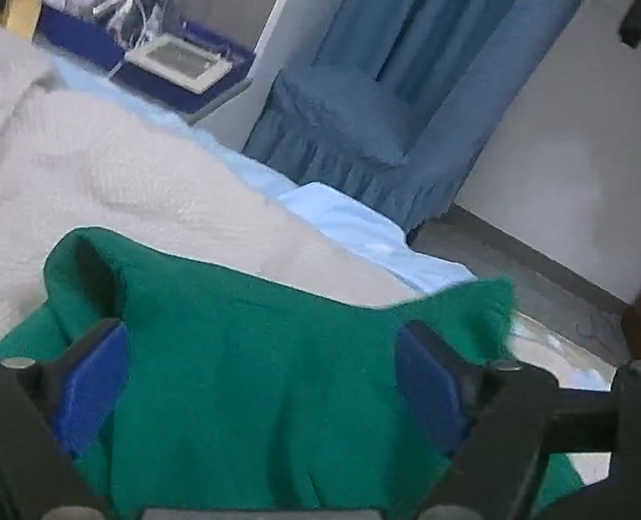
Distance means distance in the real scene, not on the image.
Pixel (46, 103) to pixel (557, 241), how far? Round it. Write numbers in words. one hundred ninety-nine centimetres
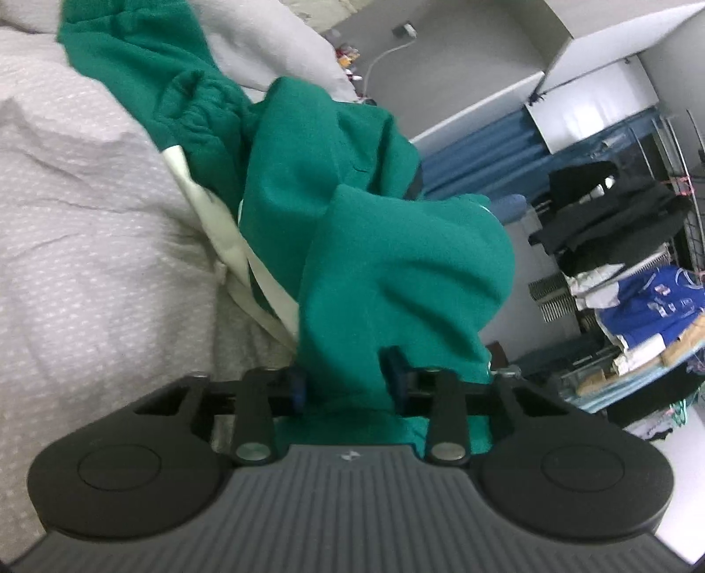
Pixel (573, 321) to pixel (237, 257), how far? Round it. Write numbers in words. two hundred forty-seven centimetres
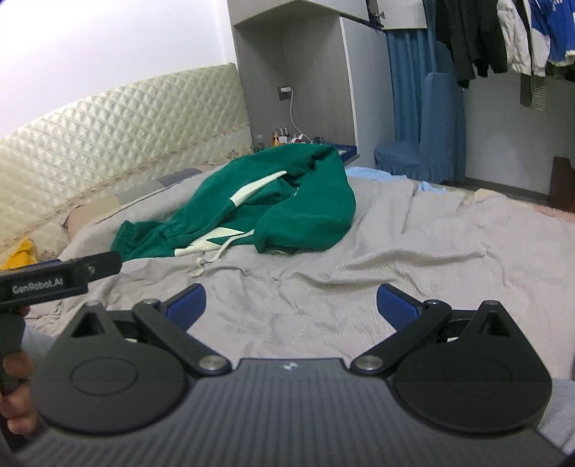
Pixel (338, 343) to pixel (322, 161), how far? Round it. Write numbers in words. sixty-one centimetres
